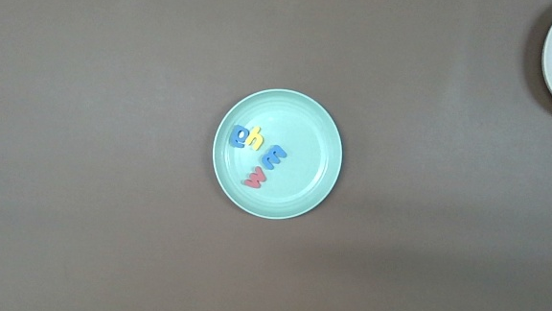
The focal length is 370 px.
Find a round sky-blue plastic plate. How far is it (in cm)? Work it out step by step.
Location: (296, 155)
Endpoints: (232, 108), (322, 199)
Span in the image = sqrt((322 - 232)**2 + (199 - 108)**2) = 128 px
Actual span ~ 19.8 cm
Distance from the camera = focal length * actual span / span in the image = 370 * 19.8 / 128 = 57.2 cm
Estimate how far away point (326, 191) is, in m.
0.58
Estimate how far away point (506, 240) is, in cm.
60.3
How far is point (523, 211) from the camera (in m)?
0.60
